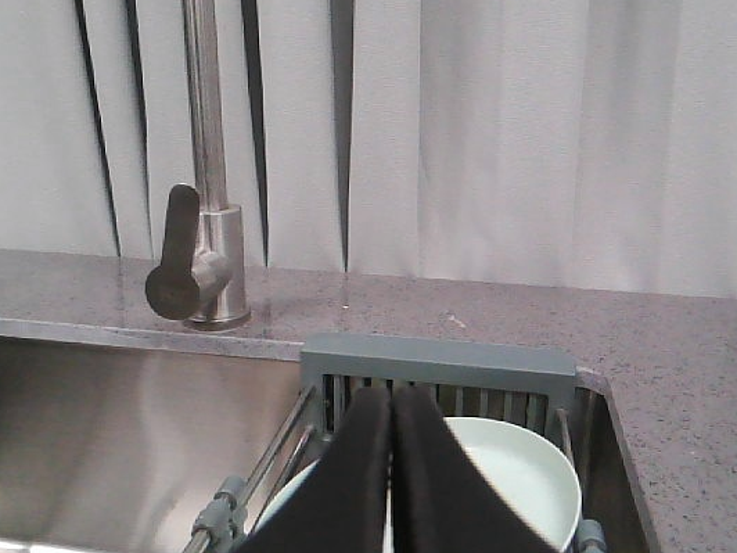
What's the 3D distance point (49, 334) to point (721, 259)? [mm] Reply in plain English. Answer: The 3D distance between point (49, 334) and point (721, 259) comes to 575 mm.
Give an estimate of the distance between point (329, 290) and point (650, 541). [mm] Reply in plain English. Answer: A string stretched from point (329, 290) to point (650, 541) would measure 401 mm.
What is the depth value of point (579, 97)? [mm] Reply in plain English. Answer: The depth of point (579, 97) is 575 mm.
